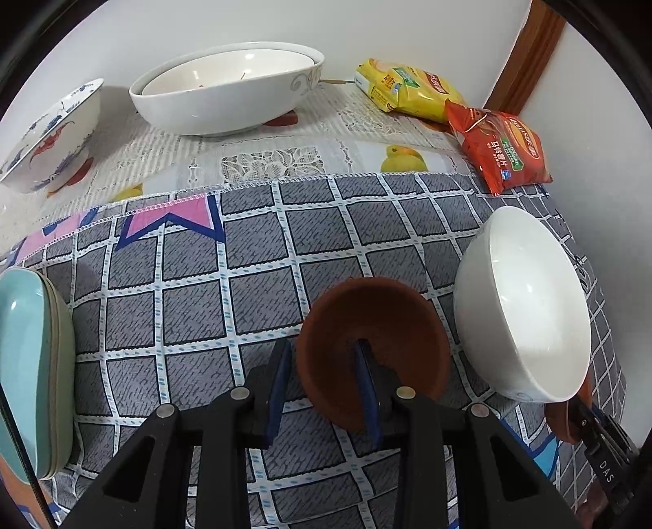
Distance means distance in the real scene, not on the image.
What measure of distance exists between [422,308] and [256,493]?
0.12m

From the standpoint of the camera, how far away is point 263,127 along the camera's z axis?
0.20 m

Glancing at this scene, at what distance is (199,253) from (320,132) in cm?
16.4

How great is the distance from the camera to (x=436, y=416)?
6.3 centimetres

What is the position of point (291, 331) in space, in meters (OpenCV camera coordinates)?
(-0.016, 0.026, 0.131)

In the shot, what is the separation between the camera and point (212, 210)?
0.500ft

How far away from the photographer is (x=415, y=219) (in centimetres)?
17.4

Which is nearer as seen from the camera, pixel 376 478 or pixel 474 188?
pixel 376 478

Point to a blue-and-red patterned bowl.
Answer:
[49, 134]

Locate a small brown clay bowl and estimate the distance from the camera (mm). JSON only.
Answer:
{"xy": [378, 325], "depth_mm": 127}

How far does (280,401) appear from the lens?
83mm

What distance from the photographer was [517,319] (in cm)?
13.9

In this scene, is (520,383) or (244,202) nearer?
(520,383)

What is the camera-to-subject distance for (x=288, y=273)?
0.14 meters

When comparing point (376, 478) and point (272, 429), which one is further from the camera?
point (376, 478)

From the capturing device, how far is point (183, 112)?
0.14m

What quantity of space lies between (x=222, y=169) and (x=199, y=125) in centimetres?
4.8

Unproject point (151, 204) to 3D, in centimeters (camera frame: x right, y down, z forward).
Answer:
(-12.3, -5.7, 14.5)

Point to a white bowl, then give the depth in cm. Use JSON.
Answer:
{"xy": [525, 301], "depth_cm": 13.9}

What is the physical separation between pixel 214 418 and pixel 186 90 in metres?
0.19
